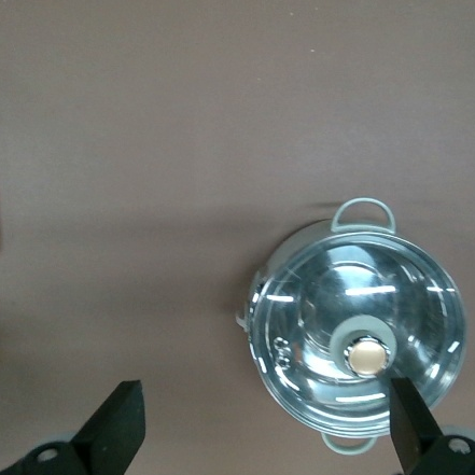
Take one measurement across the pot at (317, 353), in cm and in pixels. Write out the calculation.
Real span ≈ 24.0 cm
Opposite edges: (274, 398), (432, 258)
Span in the image = sqrt((432 - 274)^2 + (398 - 258)^2) = 211 px
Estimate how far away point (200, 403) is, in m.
0.614
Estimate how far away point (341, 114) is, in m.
0.564
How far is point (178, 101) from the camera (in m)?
0.560
